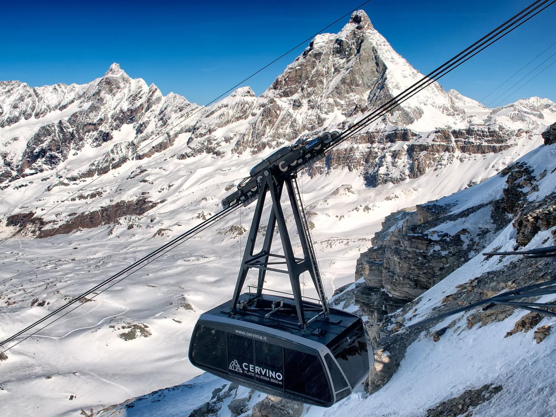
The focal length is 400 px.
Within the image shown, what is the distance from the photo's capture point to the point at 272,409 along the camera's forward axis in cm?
2191

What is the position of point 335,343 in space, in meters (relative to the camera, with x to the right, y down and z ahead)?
(1.49, 3.51, 10.33)

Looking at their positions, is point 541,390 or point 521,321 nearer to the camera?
point 541,390

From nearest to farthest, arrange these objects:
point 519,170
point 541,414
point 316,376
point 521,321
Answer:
1. point 541,414
2. point 316,376
3. point 521,321
4. point 519,170

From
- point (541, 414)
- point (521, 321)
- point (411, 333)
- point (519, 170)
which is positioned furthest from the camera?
point (519, 170)

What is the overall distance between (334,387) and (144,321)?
54490 mm

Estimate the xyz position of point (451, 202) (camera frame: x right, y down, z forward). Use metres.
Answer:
(18.07, -0.67, 41.29)

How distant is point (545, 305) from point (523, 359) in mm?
5839

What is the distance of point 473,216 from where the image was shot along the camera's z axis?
31.7 metres

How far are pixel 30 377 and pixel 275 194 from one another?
45.3 m

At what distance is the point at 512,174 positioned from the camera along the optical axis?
32056mm

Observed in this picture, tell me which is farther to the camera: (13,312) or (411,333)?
(13,312)

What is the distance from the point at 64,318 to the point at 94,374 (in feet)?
65.1

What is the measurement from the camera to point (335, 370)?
1009 centimetres

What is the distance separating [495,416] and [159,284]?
76766 mm

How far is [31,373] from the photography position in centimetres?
4477

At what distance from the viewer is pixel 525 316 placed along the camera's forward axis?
12.1m

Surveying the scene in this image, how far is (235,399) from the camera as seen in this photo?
29.1 meters

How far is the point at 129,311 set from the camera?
65.1 meters

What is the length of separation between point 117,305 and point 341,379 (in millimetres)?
64900

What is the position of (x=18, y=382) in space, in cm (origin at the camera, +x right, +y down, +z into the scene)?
(-2664, 1794, 4144)

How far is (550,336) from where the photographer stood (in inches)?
403

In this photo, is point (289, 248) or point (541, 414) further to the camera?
point (289, 248)
